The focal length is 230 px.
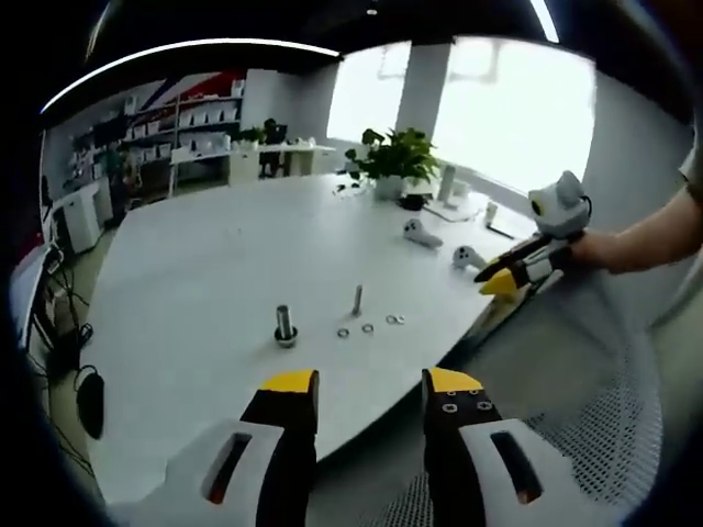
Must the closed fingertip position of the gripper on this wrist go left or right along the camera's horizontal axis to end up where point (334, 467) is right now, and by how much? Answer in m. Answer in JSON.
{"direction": "left", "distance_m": 0.035}

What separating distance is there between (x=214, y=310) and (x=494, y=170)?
8.960ft

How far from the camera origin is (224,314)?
0.34m

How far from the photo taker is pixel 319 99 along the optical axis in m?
3.73

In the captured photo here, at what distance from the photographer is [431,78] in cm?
206.3

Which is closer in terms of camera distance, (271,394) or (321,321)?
(271,394)

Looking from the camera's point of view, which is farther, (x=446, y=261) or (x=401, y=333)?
(x=446, y=261)

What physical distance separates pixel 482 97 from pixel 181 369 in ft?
10.08

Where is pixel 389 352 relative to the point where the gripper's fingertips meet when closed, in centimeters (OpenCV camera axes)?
(3.7, 8.1, 22.0)

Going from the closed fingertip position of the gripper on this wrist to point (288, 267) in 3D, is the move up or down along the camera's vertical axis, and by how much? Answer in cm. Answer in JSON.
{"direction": "up", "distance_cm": 5.2}

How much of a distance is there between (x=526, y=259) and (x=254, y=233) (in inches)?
24.92

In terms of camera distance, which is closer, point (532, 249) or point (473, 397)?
point (473, 397)

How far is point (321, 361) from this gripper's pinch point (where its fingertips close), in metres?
0.21

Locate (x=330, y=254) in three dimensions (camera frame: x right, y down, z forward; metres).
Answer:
(-0.090, -0.034, 0.565)

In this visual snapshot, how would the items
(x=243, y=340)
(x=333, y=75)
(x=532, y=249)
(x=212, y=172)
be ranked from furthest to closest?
(x=212, y=172) > (x=333, y=75) > (x=243, y=340) > (x=532, y=249)

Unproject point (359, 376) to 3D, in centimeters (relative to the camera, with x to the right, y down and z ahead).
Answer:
(-1.0, 15.1, 30.2)

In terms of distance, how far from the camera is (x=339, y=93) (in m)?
3.38

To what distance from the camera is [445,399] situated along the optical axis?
7.4 centimetres

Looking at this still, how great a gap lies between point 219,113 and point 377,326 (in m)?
5.59

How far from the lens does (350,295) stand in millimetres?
447

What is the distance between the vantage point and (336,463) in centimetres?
19.8

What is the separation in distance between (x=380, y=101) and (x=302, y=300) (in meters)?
3.71

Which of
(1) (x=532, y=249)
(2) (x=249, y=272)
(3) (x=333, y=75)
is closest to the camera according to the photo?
(1) (x=532, y=249)

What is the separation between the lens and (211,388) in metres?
0.23

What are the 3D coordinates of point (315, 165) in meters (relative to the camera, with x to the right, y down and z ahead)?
(-0.762, -1.531, 3.168)

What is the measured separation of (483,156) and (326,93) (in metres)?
3.31

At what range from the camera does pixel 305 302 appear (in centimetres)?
41.0
